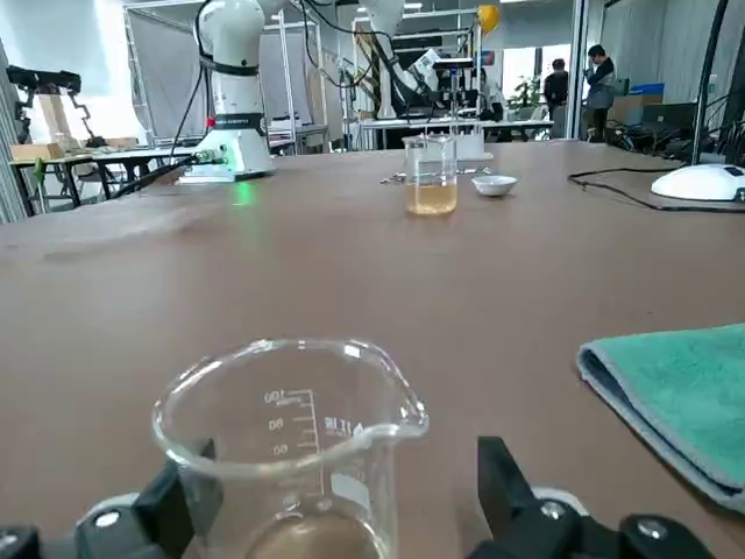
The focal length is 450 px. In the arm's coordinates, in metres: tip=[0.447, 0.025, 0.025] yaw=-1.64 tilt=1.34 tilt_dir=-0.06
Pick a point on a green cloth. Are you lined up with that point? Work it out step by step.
Green cloth: at (673, 383)
Going straight down, the gripper lands at: (355, 504)
Error right in the image ≈ 0.144 m
Error up in the image ≈ 0.048 m
Image right, in the arm's axes = (cos(yaw), sin(yaw)) = (cos(-1.64), sin(-1.64)) = (-0.069, -0.998)
Image up, in the arm's axes = (-sin(yaw), cos(yaw)) = (0.998, -0.069)
Move = error right × image right + error up × image up = 0.144 × (-0.069, -0.998) + 0.048 × (0.998, -0.069) = (0.038, -0.147) m
New position = tip + move = (0.447, 0.025) + (0.038, -0.147) = (0.485, -0.122) m
Length of the move = √(0.038² + (-0.147)²) = 0.152 m
Lined up (within 0.02 m)? 0.152 ≥ 0.02, so no
